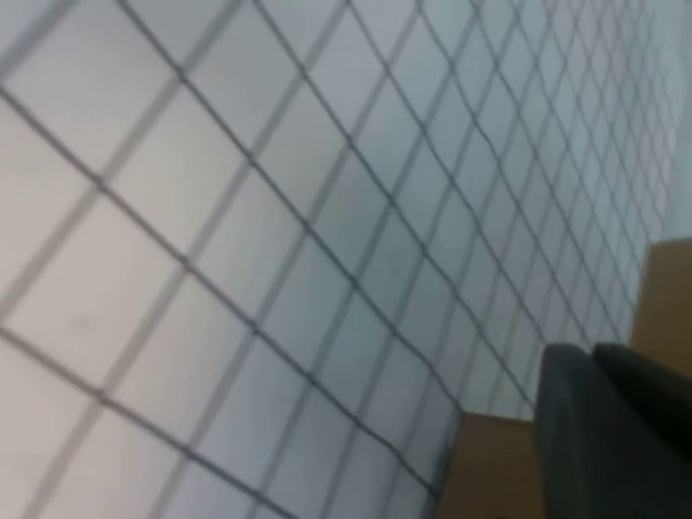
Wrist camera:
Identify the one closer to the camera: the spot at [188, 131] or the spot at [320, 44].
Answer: spot at [188, 131]
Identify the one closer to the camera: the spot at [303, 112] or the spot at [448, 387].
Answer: spot at [303, 112]
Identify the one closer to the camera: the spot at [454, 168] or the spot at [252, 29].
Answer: spot at [252, 29]
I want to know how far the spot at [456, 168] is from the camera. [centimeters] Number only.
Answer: 37.7
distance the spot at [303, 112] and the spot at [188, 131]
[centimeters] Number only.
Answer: 6.2
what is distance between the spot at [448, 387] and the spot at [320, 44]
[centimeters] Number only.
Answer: 19.5
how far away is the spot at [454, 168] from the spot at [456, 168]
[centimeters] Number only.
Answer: 0.3
